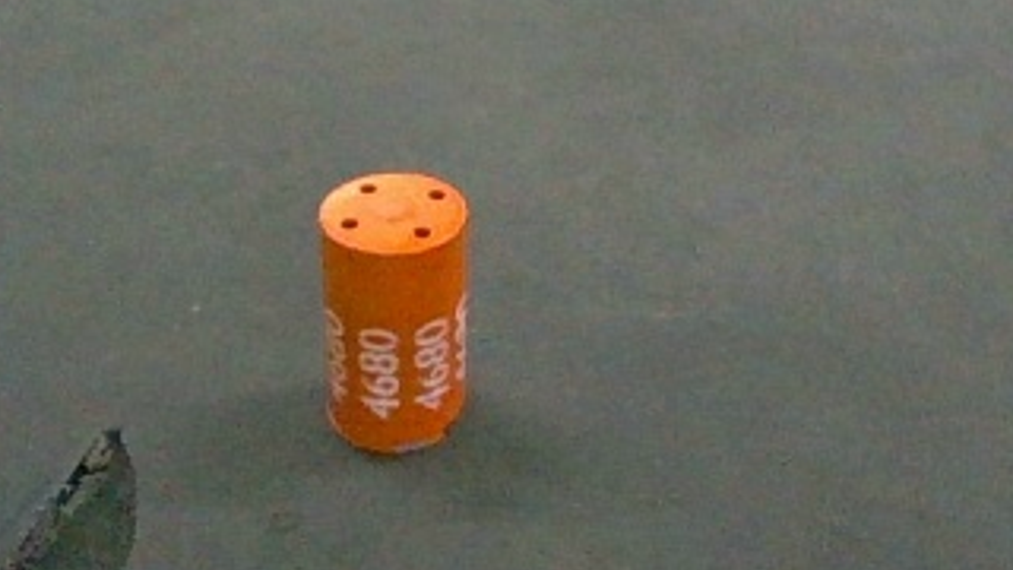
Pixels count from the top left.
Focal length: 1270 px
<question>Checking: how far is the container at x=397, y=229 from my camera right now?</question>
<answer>0.369 metres</answer>
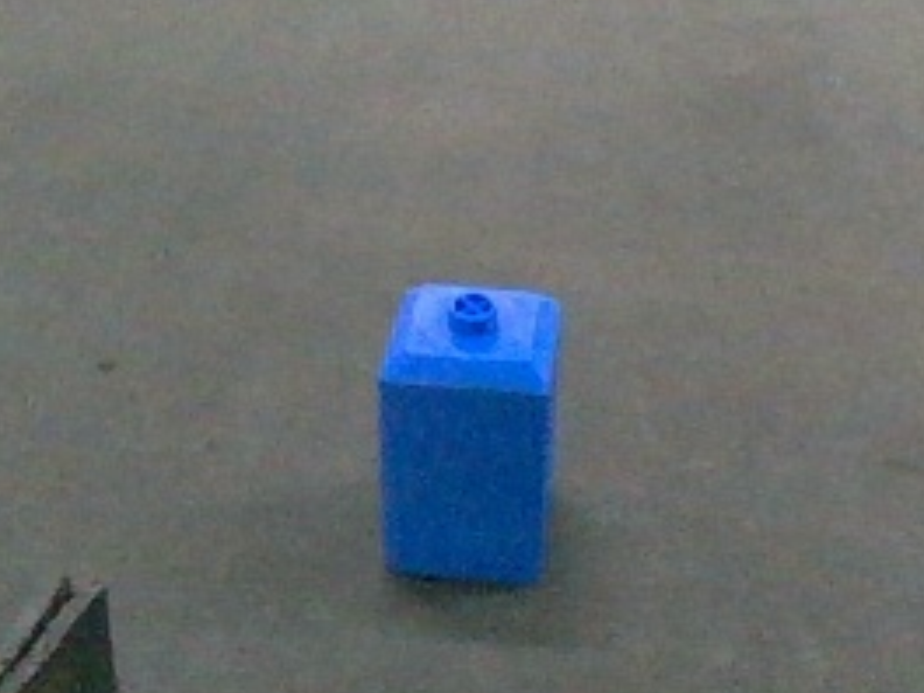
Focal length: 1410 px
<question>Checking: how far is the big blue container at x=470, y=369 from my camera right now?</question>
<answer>0.365 metres</answer>
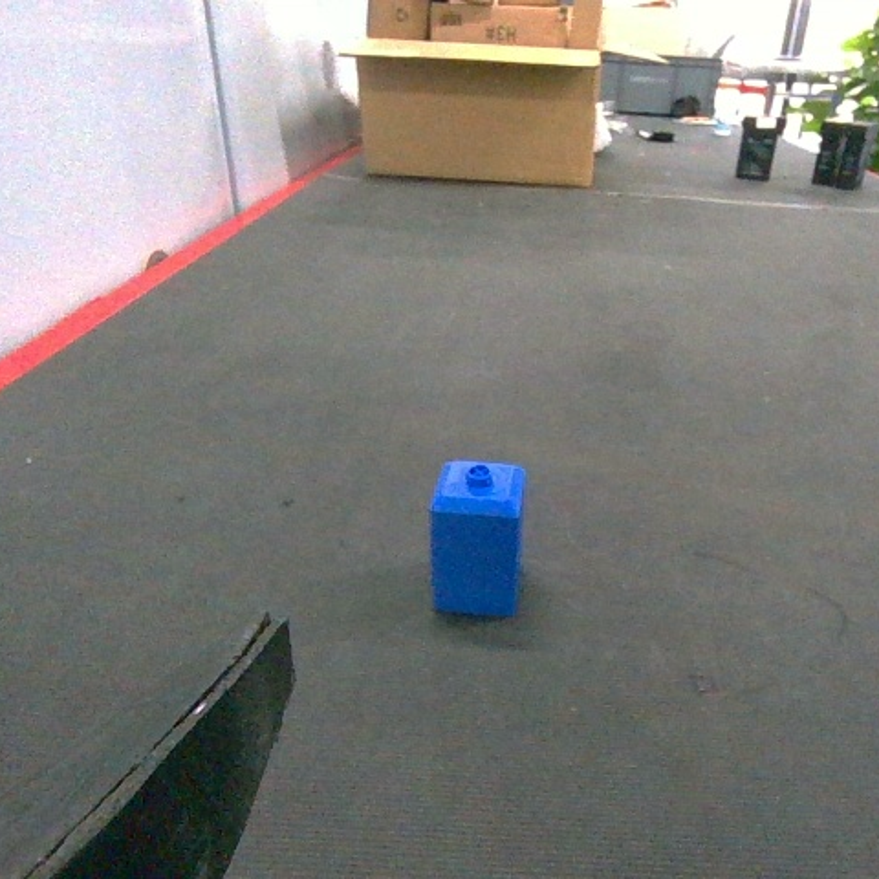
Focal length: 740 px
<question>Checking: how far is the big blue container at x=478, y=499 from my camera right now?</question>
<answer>0.367 metres</answer>
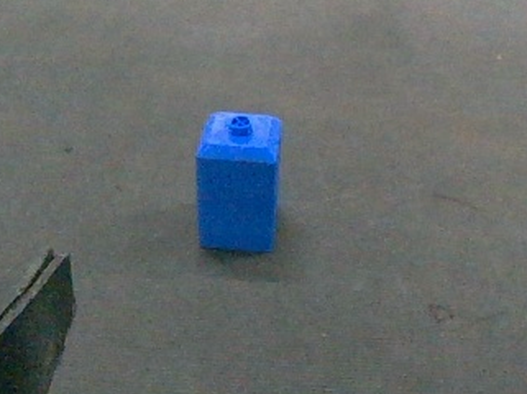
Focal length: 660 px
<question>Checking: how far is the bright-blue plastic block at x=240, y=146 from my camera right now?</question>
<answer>0.367 metres</answer>
